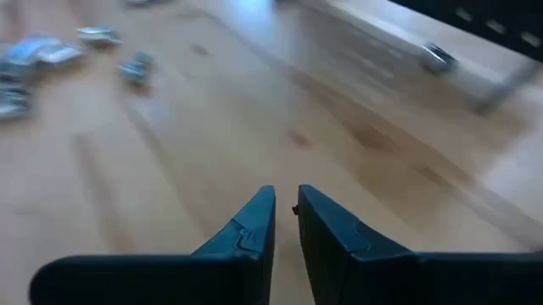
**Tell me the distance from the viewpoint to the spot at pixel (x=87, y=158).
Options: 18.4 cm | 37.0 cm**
18.4 cm

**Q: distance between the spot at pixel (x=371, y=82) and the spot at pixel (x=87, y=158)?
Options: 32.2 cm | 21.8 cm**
21.8 cm

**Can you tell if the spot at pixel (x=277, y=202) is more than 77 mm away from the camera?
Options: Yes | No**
Yes

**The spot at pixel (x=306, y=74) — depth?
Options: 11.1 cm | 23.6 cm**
23.6 cm

